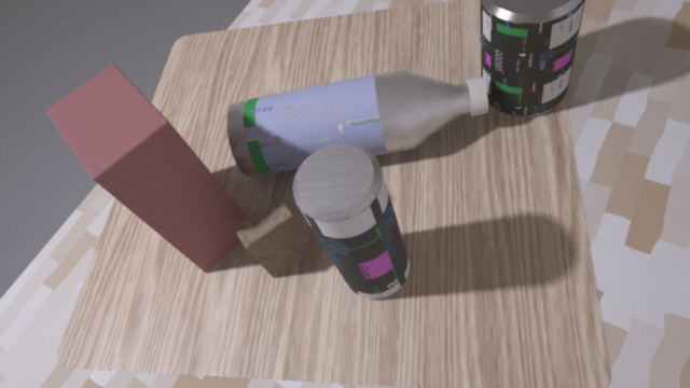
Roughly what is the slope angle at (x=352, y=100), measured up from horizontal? 15 deg
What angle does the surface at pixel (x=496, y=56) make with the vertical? 0 deg
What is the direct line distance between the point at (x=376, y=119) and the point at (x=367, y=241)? 13.3 cm
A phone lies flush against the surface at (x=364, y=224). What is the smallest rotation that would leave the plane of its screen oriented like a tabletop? 90 deg
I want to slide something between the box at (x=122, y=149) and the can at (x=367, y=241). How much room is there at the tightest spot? 8.9 cm
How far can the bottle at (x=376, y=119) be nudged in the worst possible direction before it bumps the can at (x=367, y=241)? 6.6 cm
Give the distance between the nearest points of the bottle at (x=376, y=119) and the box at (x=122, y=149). 2.2 cm
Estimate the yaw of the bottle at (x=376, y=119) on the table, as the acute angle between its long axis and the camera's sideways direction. 2 deg
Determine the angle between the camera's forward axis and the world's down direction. 34 deg
